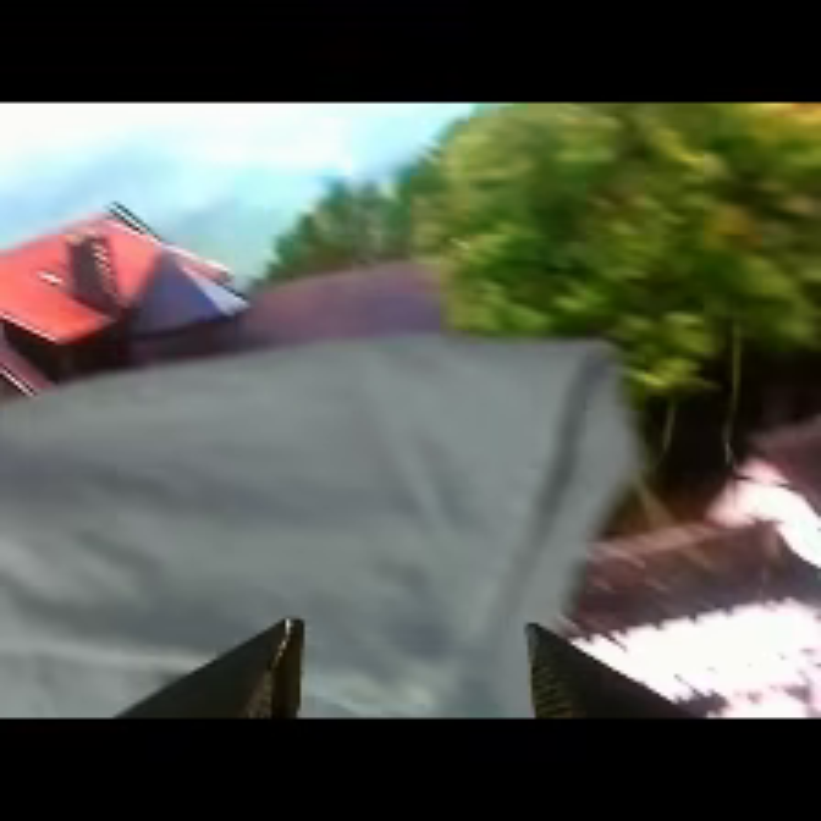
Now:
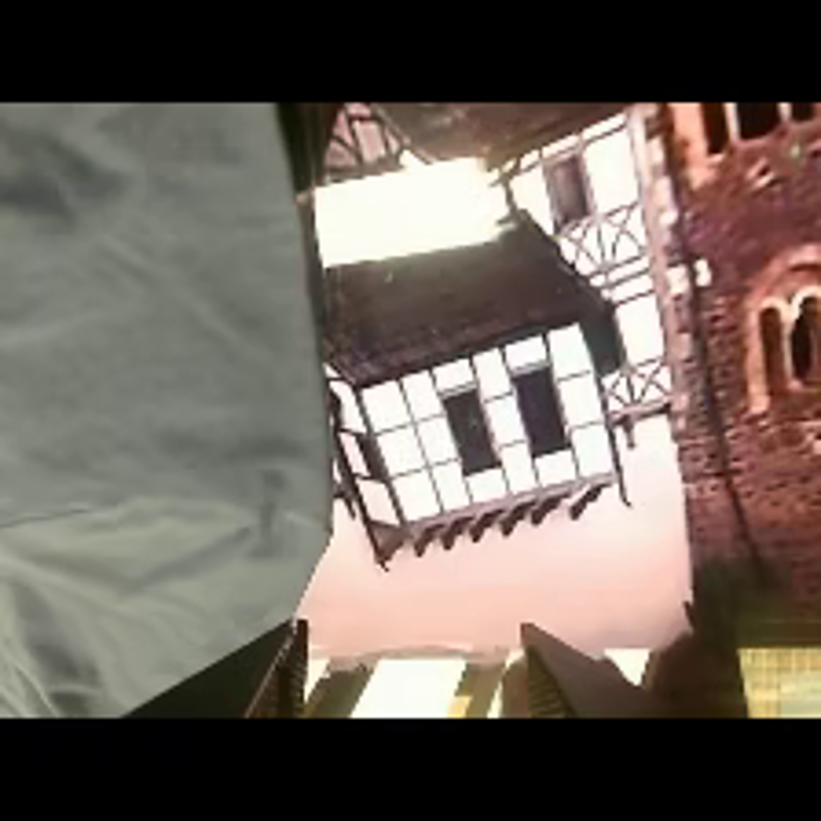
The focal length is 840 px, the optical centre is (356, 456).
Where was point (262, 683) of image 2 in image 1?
on the gripper
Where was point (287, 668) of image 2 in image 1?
on the gripper
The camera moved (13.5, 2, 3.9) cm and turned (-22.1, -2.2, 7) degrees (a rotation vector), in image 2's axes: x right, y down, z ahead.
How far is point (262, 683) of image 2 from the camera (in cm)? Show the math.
Same point in image 1: it moves with the camera, so can't triangulate
Depth by eye: about 15.5 cm
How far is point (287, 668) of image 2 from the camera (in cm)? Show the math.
Same point in image 1: it moves with the camera, so can't triangulate
Depth by eye: about 17.4 cm
